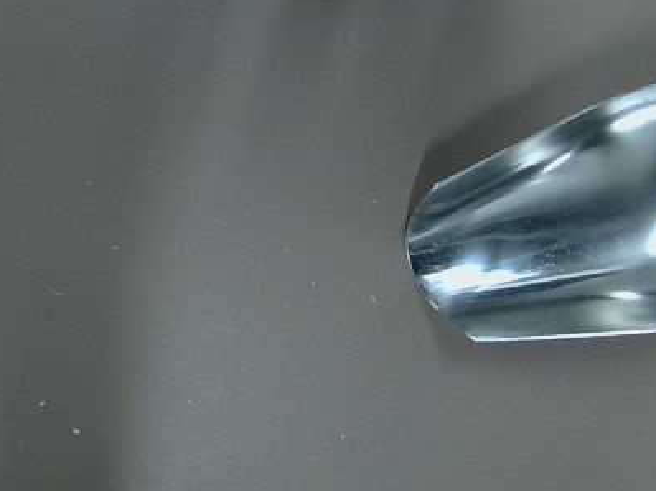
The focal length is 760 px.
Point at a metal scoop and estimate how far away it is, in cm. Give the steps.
Location: (607, 226)
Opposite edges: (576, 115), (591, 336)
Size in the image = sqrt((591 - 576)^2 + (336 - 115)^2) = 222 px
Physical size: about 9.2 cm
Depth = focal length * physical size / size in the image = 760 * 9.2 / 222 = 31.5 cm
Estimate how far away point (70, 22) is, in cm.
32.6
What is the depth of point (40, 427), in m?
0.335
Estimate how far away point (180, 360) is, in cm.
33.5
